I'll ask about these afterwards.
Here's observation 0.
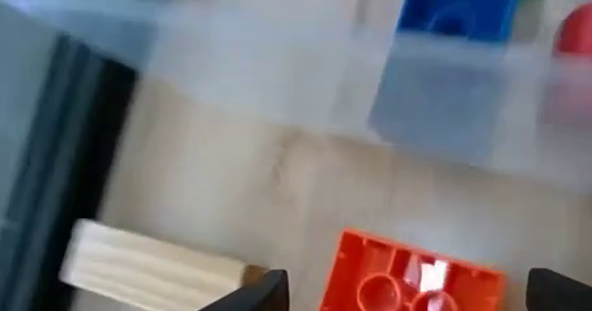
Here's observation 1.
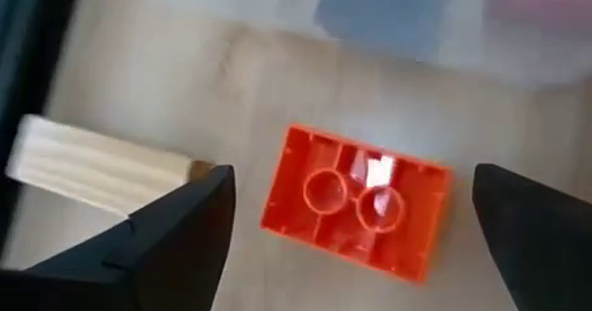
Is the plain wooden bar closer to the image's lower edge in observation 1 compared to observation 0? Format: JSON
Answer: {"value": "no"}
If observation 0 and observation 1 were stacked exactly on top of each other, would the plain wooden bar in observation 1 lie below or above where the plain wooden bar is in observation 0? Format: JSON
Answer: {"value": "above"}
